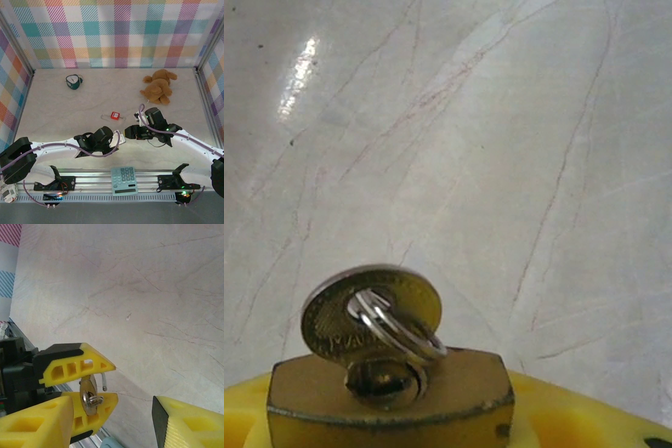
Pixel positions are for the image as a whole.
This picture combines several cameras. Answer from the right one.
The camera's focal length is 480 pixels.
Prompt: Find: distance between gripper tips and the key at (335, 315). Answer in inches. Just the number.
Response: 1.5

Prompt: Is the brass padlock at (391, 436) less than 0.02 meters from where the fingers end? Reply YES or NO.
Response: NO.

